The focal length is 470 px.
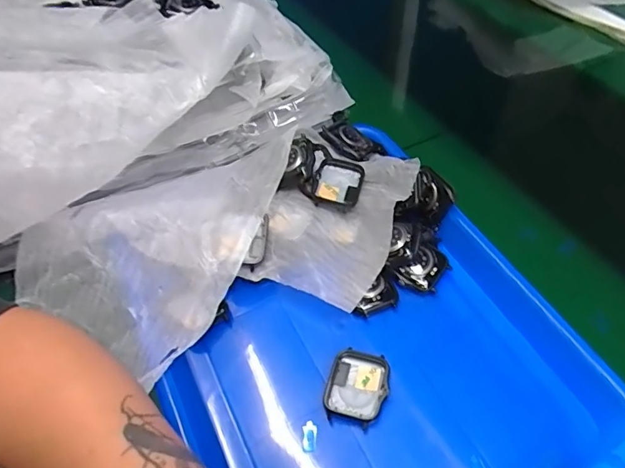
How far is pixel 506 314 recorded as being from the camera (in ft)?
1.07

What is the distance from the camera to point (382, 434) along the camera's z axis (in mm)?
300

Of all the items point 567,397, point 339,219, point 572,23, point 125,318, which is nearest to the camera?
point 567,397

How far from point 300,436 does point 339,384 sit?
40 millimetres

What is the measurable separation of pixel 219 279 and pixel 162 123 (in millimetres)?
112

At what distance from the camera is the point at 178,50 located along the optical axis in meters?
0.36

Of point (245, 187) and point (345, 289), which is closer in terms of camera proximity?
point (345, 289)

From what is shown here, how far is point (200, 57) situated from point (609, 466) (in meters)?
0.37

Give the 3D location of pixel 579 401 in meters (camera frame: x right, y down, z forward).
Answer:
(0.166, 0.105, 0.280)

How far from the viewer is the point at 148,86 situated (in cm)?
33.8

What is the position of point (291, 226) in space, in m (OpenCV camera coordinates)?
(-0.015, -0.006, 0.359)

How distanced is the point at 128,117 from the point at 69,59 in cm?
6.5

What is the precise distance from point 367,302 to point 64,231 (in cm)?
21.9

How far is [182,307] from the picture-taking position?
12.62 inches

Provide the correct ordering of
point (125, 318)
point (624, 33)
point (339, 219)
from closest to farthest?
point (125, 318) < point (339, 219) < point (624, 33)

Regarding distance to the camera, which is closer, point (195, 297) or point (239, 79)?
point (195, 297)

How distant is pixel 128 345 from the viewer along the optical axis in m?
0.32

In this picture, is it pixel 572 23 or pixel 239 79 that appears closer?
pixel 239 79

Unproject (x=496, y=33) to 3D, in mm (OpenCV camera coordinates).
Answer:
(287, -313, 712)

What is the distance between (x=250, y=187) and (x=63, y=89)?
14.0 centimetres

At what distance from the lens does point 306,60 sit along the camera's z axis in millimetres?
399

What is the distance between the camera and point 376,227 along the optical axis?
0.35m

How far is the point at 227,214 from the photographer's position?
1.151 feet
